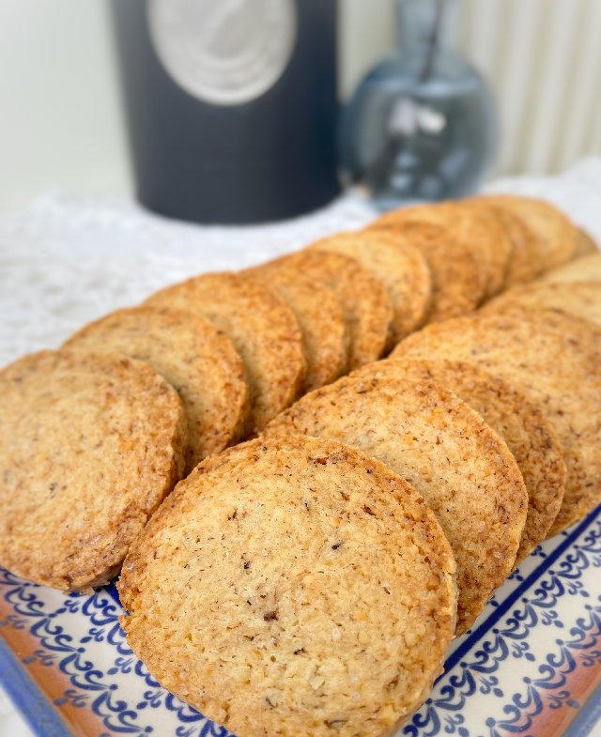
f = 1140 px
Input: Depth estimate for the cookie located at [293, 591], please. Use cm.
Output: I'd estimate 22.1 cm.
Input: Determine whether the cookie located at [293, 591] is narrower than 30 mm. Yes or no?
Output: No
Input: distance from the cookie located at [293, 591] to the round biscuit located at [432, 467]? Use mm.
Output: About 42 mm, straight-line.
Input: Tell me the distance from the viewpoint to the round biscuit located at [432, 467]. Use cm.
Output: Estimated at 24.2 cm.
